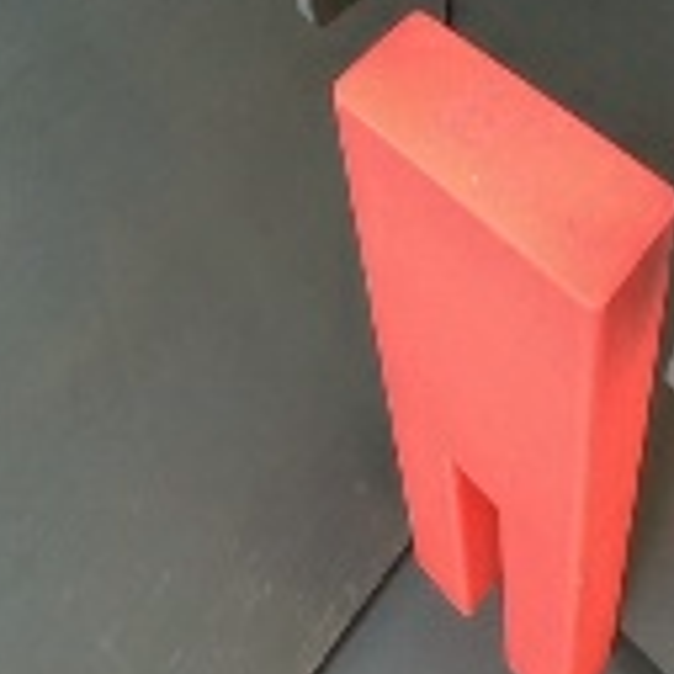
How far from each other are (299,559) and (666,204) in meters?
0.154

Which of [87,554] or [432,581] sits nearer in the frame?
[87,554]

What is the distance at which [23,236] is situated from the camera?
224mm

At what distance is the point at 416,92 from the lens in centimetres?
15.2

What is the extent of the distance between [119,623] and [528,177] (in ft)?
0.499

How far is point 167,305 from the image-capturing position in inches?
9.38

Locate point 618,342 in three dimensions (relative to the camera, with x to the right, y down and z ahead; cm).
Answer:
(4.7, 0.1, 13.5)

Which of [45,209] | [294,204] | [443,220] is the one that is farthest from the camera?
[294,204]

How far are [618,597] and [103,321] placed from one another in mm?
150

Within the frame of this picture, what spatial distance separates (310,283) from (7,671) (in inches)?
4.35

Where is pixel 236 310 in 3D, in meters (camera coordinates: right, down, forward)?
(-0.028, -0.006, 0.246)

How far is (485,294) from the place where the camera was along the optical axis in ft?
0.489

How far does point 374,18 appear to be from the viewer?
0.264 meters

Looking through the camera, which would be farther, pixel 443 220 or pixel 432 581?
pixel 432 581

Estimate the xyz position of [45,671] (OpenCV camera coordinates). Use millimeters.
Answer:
(-74, 64, 226)

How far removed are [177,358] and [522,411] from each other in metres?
0.113

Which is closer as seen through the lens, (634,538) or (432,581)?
(634,538)

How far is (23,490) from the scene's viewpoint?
0.224 m

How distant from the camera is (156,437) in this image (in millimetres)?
237

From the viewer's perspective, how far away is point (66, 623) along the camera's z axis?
22.8 cm

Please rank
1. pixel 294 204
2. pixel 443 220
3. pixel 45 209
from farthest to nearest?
pixel 294 204
pixel 45 209
pixel 443 220

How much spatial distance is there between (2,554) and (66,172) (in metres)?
0.075

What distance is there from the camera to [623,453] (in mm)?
166
